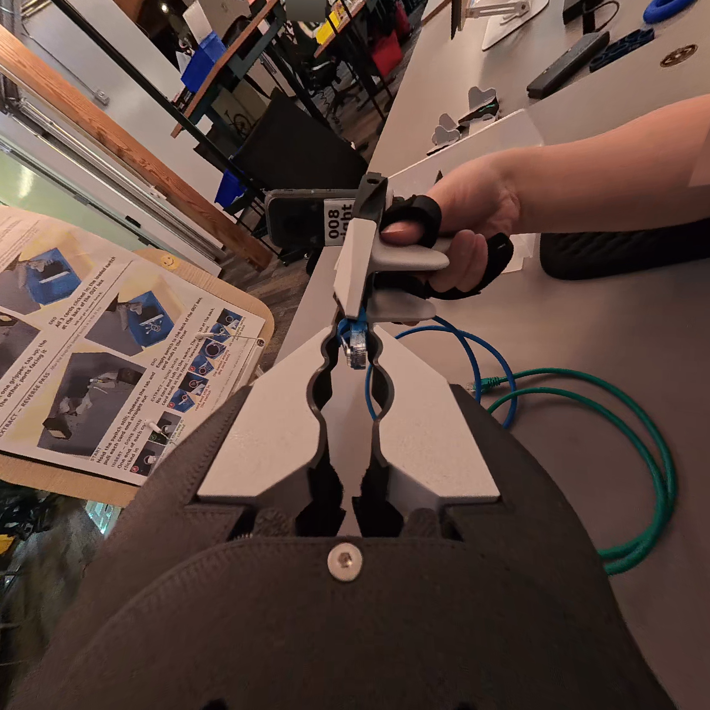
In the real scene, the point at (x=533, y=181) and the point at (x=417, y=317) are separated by 17.1 cm, point to point.
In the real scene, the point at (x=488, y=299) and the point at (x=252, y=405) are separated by 40.9 cm, point to point.
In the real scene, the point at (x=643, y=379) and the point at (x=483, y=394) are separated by 14.2 cm, point to point.
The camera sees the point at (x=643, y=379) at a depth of 27.4 cm.
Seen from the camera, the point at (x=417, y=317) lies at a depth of 18.5 cm.
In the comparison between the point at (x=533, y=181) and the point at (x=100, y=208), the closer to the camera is the point at (x=533, y=181).
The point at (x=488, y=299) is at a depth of 42.1 cm.
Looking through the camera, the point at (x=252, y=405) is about 8.8 cm away.
